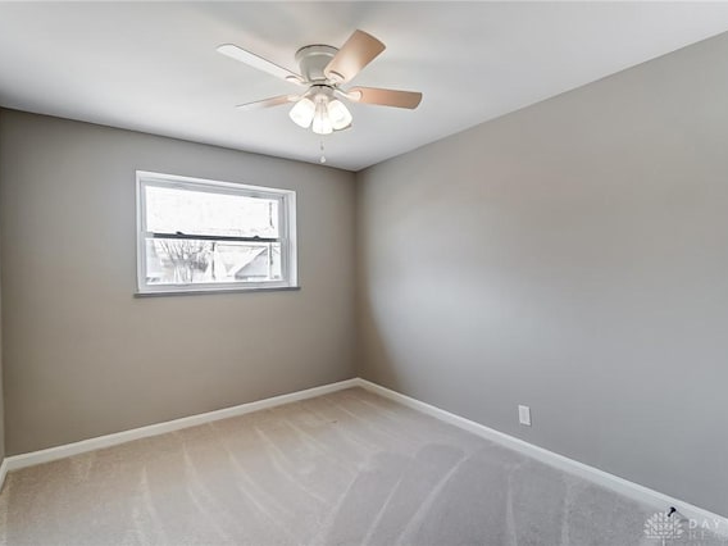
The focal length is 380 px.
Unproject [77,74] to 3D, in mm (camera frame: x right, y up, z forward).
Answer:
(-1582, 1096, 2169)

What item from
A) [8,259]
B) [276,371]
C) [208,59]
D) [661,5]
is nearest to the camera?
[661,5]

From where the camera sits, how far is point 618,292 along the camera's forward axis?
2.16 m

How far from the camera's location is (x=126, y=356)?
9.83ft

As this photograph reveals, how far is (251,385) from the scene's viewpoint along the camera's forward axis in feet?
11.7

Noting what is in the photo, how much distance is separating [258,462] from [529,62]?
9.71 feet

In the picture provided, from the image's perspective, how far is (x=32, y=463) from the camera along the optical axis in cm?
266

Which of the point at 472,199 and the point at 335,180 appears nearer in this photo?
the point at 472,199

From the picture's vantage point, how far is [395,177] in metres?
3.72

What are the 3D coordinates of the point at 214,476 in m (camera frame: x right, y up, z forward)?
(-0.94, -1.28, 2.44)

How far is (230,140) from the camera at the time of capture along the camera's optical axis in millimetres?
3234

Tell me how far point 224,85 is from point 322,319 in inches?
94.3

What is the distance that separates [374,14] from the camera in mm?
1661

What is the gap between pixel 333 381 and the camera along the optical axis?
161 inches

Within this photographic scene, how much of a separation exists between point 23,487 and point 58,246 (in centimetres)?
153

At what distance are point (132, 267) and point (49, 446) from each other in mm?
1339

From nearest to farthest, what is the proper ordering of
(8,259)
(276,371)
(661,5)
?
(661,5) → (8,259) → (276,371)

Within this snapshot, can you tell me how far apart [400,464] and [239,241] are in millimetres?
2382

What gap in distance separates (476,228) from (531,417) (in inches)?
56.0

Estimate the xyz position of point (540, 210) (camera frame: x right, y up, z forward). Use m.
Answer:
(1.19, 0.42, 2.54)

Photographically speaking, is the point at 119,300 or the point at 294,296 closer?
the point at 119,300

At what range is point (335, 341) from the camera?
4.11m
